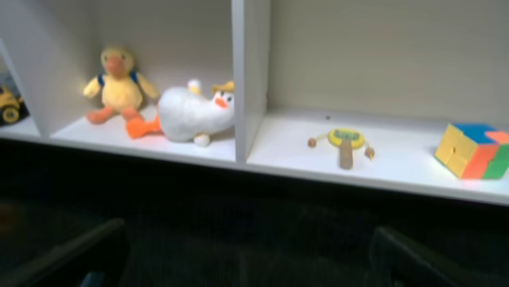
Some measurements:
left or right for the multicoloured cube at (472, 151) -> right
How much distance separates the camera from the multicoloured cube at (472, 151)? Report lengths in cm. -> approx. 29.5 cm
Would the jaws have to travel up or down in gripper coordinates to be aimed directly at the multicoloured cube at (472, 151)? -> down
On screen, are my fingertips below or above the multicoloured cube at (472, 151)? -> below
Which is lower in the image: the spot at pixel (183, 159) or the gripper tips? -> the gripper tips
